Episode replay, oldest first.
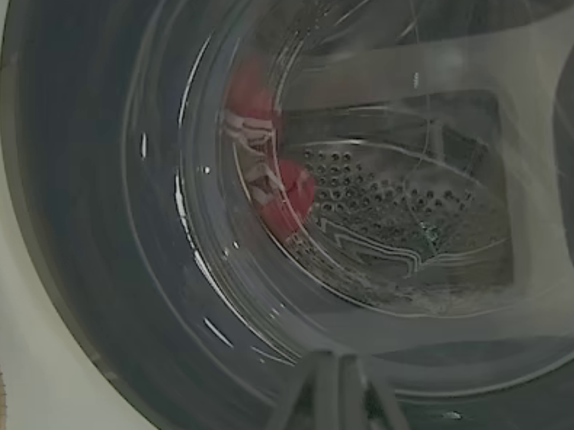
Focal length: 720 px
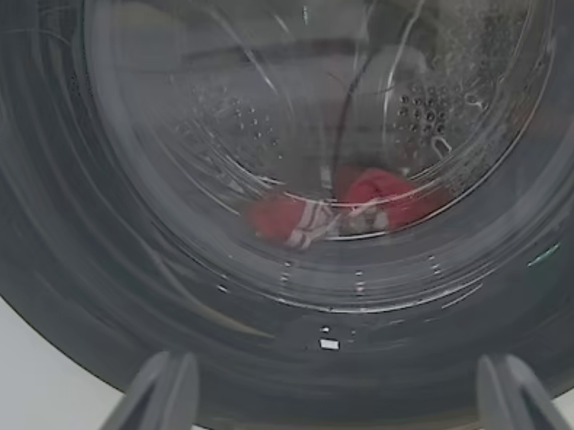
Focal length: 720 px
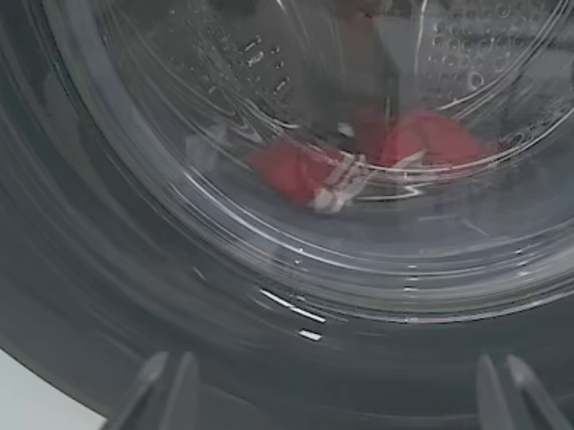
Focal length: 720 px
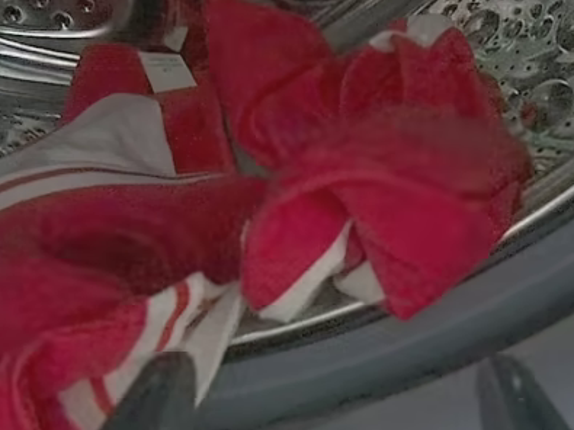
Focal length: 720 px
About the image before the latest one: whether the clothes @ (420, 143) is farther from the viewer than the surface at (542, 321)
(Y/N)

Y

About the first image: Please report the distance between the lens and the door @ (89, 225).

39.1 cm.

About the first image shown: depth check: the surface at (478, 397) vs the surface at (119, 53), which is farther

the surface at (478, 397)

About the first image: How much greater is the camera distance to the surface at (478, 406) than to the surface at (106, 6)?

7.6 cm more distance.

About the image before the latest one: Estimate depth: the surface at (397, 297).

That's 32.4 cm.

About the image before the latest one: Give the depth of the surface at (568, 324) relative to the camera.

It's about 30.4 cm away.

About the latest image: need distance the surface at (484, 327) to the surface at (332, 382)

Close to 3.7 cm.

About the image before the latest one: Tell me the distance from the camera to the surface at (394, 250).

Its depth is about 33.9 cm.

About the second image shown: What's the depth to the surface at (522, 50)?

Around 40.8 cm.

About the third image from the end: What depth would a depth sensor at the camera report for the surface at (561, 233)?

The surface at (561, 233) sits about 39.6 cm away.

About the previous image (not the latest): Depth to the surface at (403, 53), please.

Roughly 35.2 cm from the viewpoint.

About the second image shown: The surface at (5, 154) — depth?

Depth: 36.3 cm.

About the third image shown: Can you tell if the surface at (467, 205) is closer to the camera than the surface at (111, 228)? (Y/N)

N

